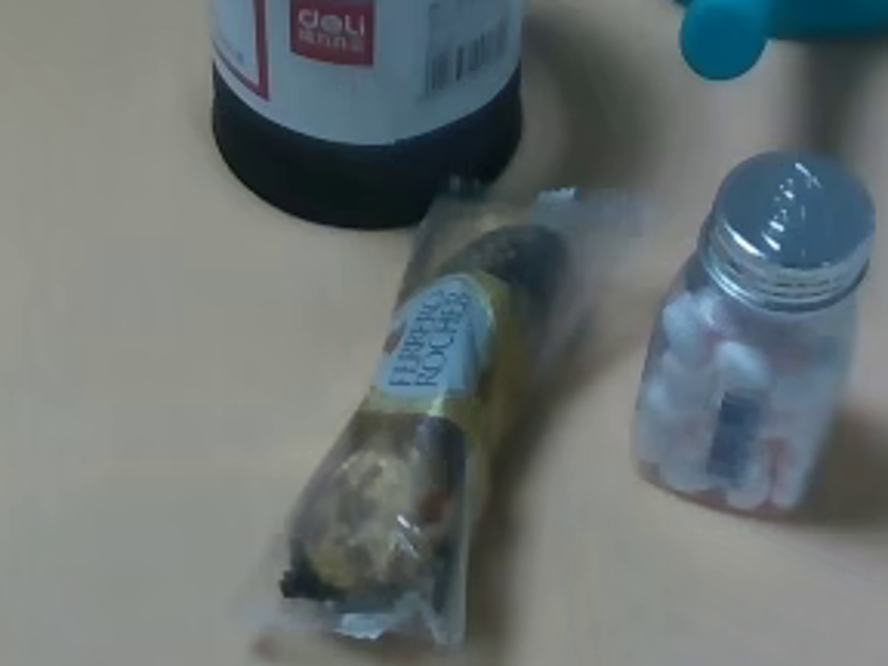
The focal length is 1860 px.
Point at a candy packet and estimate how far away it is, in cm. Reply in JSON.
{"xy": [423, 433], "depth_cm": 39.6}
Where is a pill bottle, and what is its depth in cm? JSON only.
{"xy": [753, 377], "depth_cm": 38.6}
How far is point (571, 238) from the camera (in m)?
0.44
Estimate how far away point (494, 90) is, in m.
0.46
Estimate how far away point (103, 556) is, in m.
0.43
